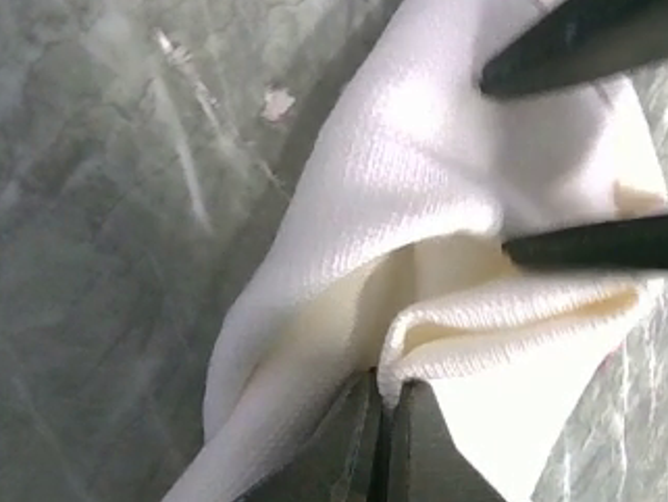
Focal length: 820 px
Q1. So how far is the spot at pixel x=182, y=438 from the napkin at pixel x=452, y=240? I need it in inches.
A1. The distance is about 2.2 inches.

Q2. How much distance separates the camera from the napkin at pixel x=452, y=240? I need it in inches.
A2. Maybe 5.2 inches.

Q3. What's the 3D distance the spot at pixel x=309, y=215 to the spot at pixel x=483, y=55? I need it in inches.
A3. It's about 1.6 inches.

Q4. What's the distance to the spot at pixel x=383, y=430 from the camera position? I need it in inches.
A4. Close to 4.5 inches.

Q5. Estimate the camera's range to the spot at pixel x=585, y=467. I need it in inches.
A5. 8.9 inches or so.

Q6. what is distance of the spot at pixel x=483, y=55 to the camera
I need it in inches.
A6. The camera is 5.6 inches from the spot at pixel x=483, y=55.

